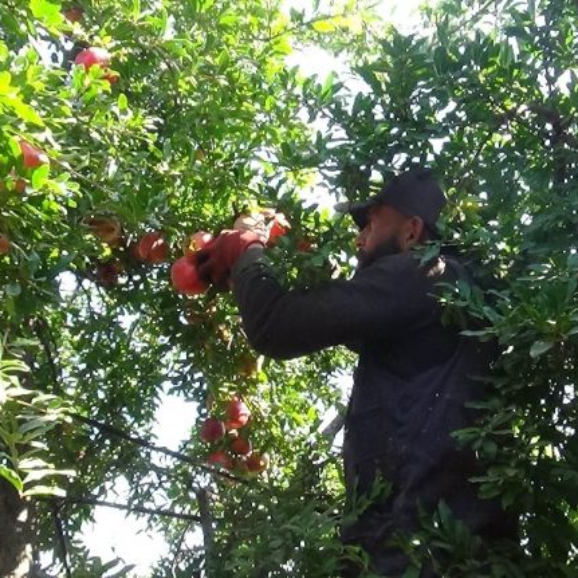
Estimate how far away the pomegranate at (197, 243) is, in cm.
238.5
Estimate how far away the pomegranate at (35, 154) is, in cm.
164.0
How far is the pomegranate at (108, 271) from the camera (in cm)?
277.7
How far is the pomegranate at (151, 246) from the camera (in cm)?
244.3
